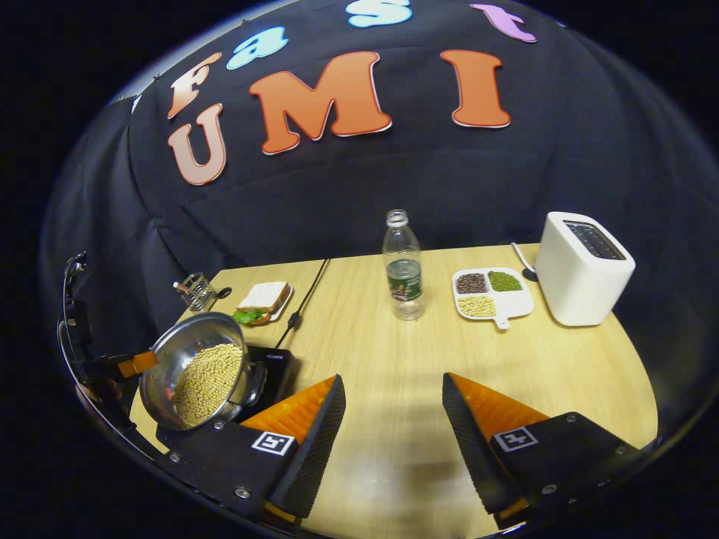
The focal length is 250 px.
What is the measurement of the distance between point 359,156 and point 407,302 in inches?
17.29

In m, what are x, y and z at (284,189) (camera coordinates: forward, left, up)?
(0.660, 0.228, 0.271)

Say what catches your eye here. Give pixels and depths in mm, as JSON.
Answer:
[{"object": "counter", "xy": [478, 352], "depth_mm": 337}, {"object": "cooktop", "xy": [272, 370], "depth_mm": 327}]

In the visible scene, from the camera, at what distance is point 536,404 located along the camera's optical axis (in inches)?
8.51

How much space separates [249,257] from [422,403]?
0.83 m

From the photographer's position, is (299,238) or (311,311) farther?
(299,238)

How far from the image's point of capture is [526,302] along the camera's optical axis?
37.8 cm

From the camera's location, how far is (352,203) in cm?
66.4

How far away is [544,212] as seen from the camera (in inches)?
21.79

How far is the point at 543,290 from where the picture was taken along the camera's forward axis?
1.277 ft

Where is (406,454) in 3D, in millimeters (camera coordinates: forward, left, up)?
(221, -51, -275)

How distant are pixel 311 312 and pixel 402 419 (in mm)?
332

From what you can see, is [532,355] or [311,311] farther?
[311,311]

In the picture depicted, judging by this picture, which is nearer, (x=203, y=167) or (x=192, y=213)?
(x=203, y=167)

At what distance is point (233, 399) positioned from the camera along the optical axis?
0.22 metres

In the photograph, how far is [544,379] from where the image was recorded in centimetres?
24.5

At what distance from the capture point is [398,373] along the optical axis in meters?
0.35

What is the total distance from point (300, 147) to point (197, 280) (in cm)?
51.4
